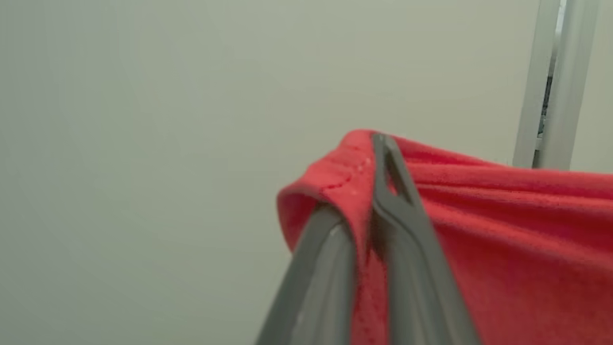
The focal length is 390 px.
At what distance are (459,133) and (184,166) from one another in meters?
0.36

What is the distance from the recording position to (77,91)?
1.592 ft

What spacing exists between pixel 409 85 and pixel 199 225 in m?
0.32

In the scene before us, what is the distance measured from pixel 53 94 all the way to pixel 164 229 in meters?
0.21

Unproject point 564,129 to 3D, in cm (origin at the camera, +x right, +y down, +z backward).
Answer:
(35.8, -5.8, -49.3)

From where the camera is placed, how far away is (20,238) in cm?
51.2

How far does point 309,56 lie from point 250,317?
343 millimetres

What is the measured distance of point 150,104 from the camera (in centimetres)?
48.8

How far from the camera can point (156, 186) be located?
503 mm

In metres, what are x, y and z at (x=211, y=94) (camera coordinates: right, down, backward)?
(-0.115, -0.098, -0.488)

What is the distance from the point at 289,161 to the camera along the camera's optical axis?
50.3cm

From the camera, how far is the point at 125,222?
20.03 inches

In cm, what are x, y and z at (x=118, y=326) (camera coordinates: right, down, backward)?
(-23.2, 19.0, -53.0)

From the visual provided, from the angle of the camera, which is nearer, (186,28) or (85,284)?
(186,28)

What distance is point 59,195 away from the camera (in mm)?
503

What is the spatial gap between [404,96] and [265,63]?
0.18m

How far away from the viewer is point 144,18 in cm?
47.4

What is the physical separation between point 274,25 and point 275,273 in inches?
12.40

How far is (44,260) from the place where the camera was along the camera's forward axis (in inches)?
20.35

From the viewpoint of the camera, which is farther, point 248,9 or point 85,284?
point 85,284
